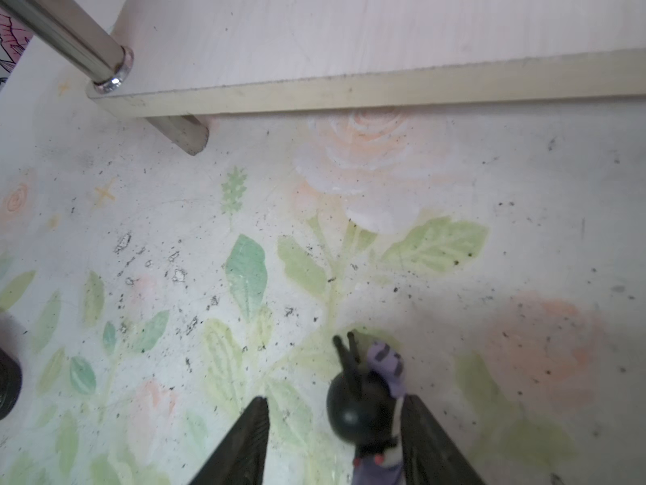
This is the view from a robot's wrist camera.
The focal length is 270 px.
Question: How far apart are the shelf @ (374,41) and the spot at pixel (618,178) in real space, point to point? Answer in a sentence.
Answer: That's roughly 12.7 cm.

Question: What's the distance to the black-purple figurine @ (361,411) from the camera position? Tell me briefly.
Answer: 10.9 cm or so.

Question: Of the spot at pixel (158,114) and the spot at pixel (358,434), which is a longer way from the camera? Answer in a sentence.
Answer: The spot at pixel (158,114) sits farther back.

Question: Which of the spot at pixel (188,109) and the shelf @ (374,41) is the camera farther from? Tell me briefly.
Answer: The spot at pixel (188,109).

